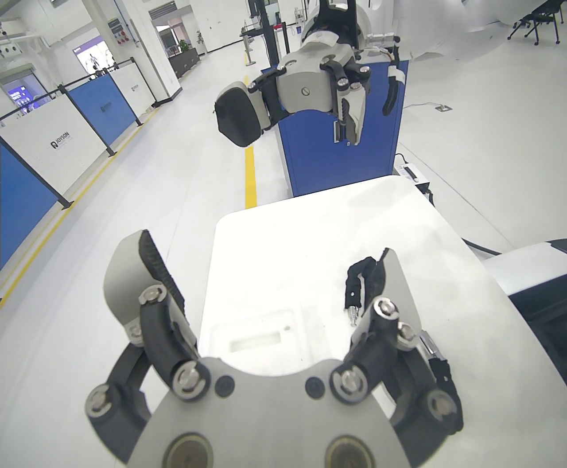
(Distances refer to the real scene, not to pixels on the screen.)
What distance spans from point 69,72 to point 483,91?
7553mm

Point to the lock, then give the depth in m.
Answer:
[353,286], 0.428 m

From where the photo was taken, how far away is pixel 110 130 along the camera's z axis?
12.062 ft

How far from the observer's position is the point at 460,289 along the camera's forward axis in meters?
0.383

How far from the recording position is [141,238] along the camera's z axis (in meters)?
0.093

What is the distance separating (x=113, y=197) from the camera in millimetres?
2470

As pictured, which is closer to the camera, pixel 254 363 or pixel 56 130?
pixel 254 363

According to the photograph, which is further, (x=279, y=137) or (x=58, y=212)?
(x=58, y=212)

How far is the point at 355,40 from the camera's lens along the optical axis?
0.208 metres

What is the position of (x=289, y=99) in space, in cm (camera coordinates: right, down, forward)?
(1.9, -14.2, 21.4)

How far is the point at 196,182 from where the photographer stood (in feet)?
7.171

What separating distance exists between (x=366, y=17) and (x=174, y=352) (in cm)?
32.9

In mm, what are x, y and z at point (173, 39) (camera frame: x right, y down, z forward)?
(-2644, -5359, 5359)

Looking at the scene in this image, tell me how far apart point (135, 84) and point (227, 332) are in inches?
244.76

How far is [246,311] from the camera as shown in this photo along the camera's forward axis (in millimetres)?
463

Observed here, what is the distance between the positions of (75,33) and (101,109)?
2635mm

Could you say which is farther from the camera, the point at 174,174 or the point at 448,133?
the point at 174,174

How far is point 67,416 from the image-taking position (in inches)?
37.36

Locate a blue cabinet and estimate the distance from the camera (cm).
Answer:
[336,160], 117.9 cm
